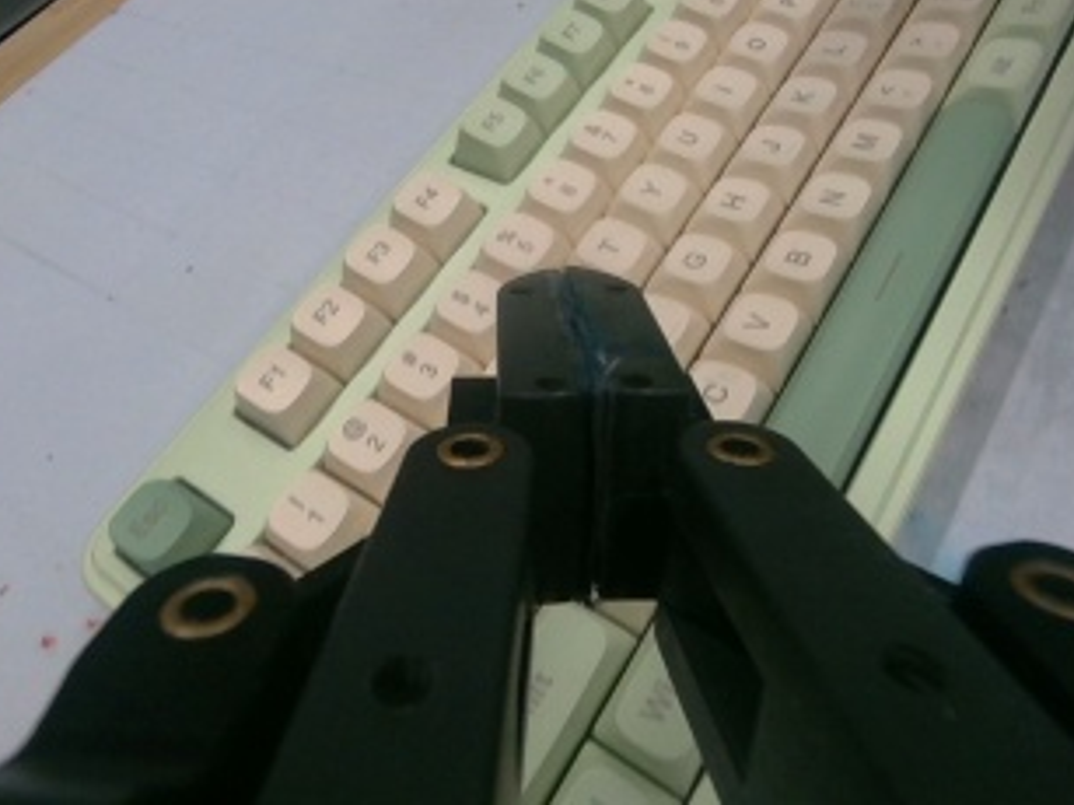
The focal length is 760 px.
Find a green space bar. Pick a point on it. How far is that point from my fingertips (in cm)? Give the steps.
Where the fingertips would meet: at (555, 352), depth ≈ 10.8 cm
Green space bar: at (834, 400), depth ≈ 14.5 cm
Forward = object depth − fingertip depth = 14.5 − 10.8 = 3.7 cm
Right of the fingertips ≈ 5.5 cm
Down from the fingertips ≈ 0.7 cm
Straight-line distance = √(forward² + right² + down²) = √(3.7² + 5.5² + 0.7²) = 6.7 cm
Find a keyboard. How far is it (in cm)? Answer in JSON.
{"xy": [771, 138], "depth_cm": 18.1}
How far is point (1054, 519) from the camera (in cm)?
15.1
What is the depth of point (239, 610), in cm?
6.1
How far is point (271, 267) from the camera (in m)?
0.241
